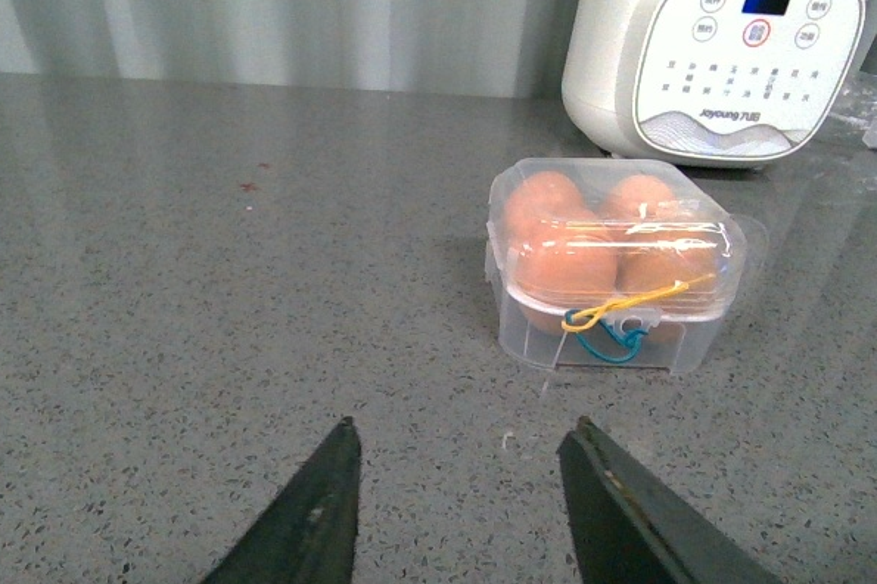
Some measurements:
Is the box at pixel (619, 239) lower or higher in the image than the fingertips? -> higher
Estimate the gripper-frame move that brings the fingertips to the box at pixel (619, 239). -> 3.1 inches to the right / 1.0 inches down / 5.8 inches forward
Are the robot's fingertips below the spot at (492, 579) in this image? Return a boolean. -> false
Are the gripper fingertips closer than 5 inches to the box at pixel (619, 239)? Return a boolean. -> false
